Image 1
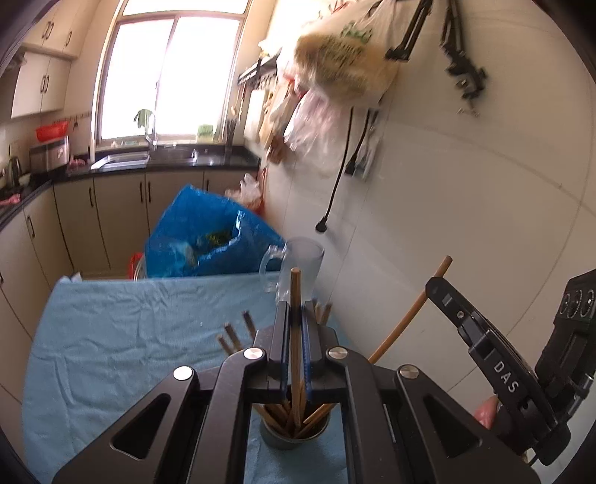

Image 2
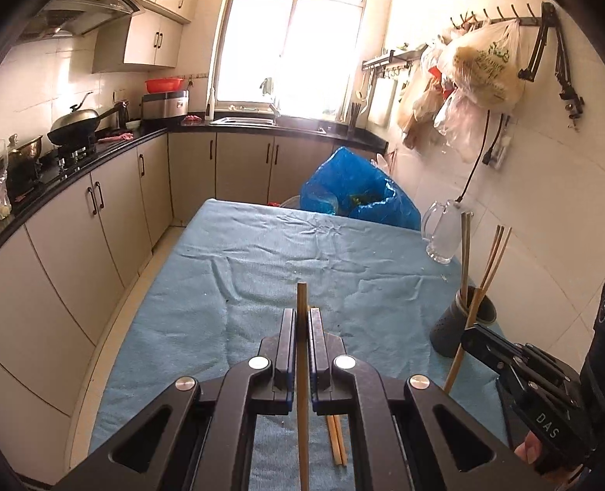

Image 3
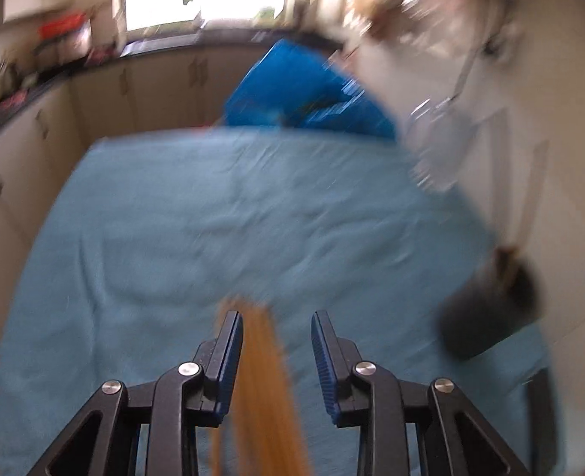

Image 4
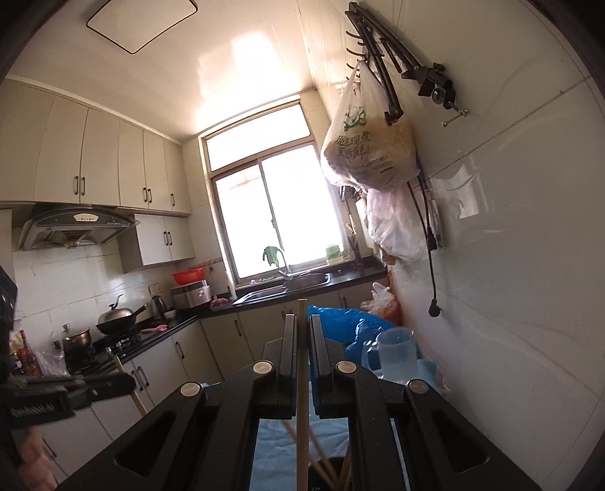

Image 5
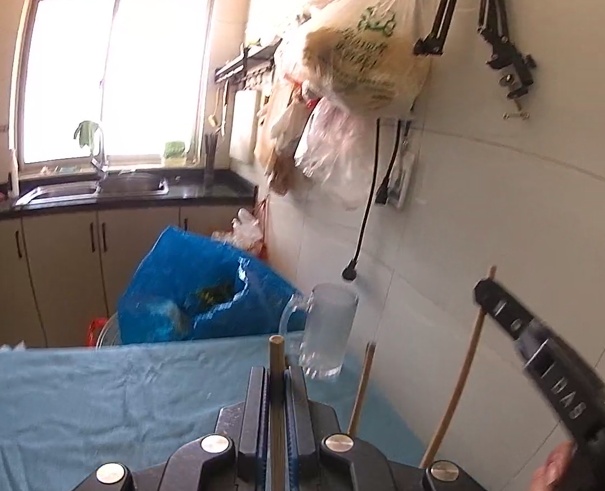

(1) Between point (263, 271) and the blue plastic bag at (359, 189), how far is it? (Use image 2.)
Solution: 606mm
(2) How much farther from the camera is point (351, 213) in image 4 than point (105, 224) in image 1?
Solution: 709mm
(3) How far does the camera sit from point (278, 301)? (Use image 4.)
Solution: 1538mm
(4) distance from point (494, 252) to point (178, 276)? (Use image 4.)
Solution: 2188mm
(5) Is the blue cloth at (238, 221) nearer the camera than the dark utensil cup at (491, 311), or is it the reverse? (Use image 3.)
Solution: the dark utensil cup
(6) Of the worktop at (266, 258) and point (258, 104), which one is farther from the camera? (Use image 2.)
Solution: point (258, 104)
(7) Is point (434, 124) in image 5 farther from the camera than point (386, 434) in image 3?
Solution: yes
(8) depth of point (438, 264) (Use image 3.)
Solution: 294mm
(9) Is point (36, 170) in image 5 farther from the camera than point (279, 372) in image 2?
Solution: yes
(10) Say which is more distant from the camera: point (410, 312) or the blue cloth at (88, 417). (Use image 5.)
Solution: point (410, 312)
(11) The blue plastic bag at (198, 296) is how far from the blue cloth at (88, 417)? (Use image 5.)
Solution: 509mm
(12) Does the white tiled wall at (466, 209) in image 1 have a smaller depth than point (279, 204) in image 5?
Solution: yes
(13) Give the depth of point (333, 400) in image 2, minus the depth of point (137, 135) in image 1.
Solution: -1286mm
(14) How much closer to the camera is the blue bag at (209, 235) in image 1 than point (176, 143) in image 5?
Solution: 1052mm
